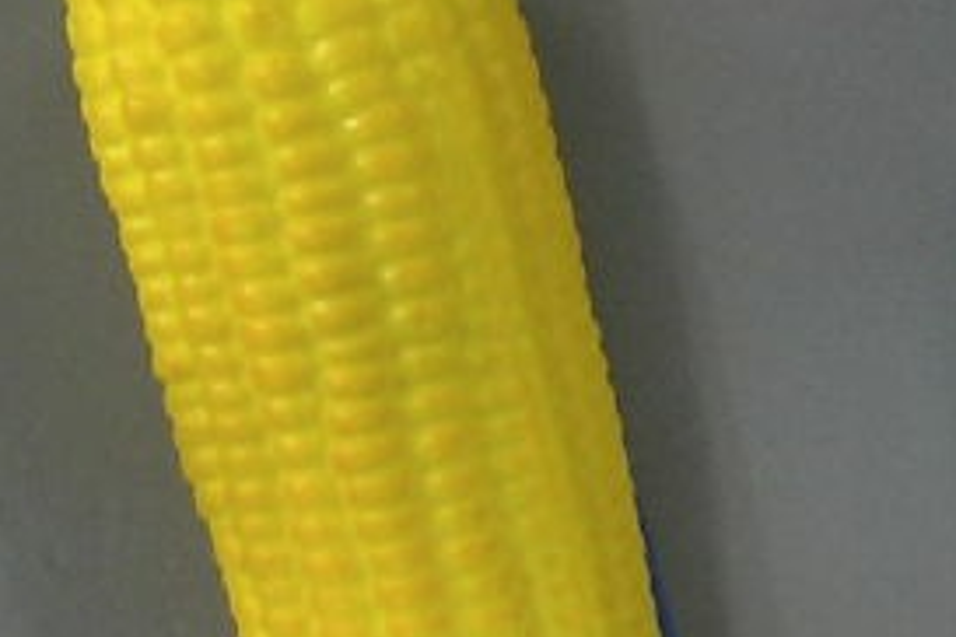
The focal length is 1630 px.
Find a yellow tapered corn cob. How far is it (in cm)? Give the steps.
Location: (302, 57)
Edges: (210, 538), (618, 422)
Apparent size = √((618 - 210)² + (538 - 422)²) = 424 px
Real size ≈ 4.7 cm
Distance = focal length × real size / apparent size = 1630 × 4.7 / 424 = 18.1 cm
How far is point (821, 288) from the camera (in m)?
0.22
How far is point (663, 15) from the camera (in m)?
0.21
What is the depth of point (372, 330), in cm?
16.9
